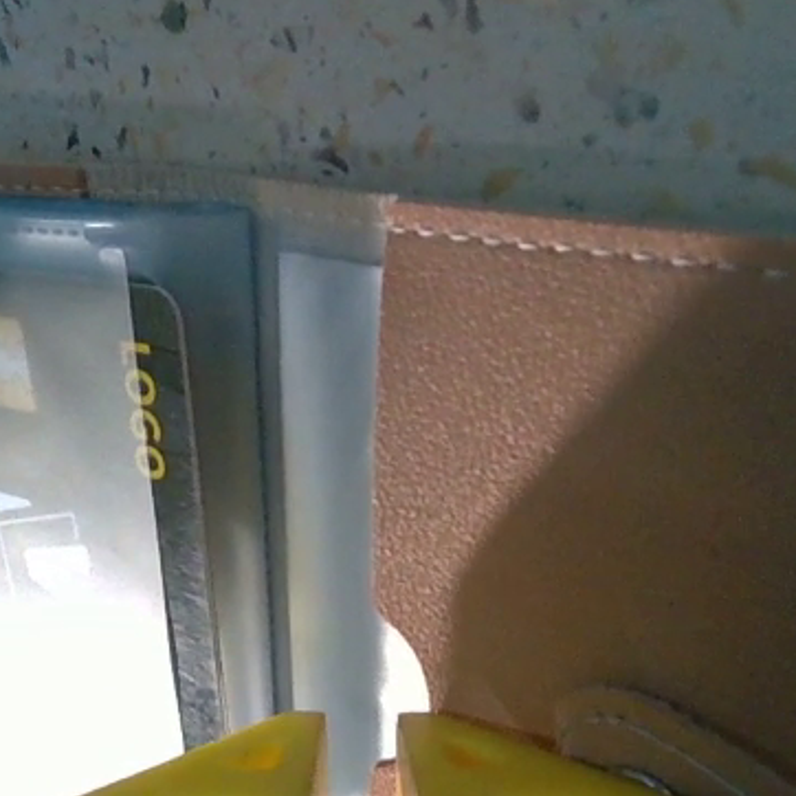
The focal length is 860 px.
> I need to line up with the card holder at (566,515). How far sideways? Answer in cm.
Right by 1.8 centimetres
